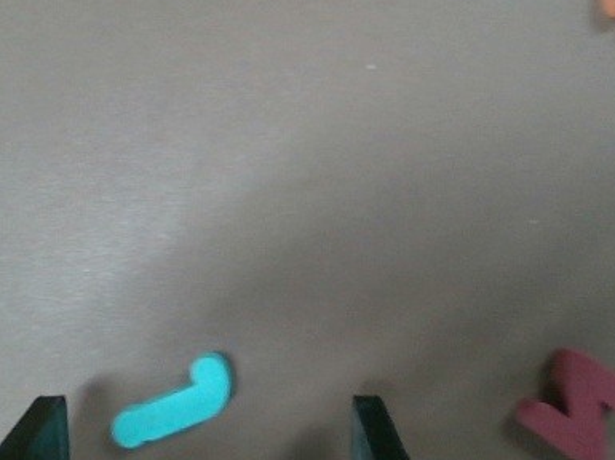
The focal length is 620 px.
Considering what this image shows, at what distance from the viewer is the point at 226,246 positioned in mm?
172

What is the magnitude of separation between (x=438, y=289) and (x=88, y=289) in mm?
97

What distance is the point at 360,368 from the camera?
0.174 m

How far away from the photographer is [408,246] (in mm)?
176

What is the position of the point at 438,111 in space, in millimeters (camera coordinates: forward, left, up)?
(178, -37, 34)

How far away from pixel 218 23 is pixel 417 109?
62 mm

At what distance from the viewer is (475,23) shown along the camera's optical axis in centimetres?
18.0

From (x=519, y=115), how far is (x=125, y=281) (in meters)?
0.121

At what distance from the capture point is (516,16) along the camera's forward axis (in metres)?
0.181

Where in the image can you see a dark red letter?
(575, 404)

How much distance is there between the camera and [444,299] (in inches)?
6.95

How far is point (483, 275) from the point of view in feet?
0.583

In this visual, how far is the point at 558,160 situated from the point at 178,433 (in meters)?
0.130

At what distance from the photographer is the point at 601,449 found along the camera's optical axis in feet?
0.560

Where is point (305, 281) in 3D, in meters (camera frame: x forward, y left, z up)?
(0.173, 0.001, -0.014)
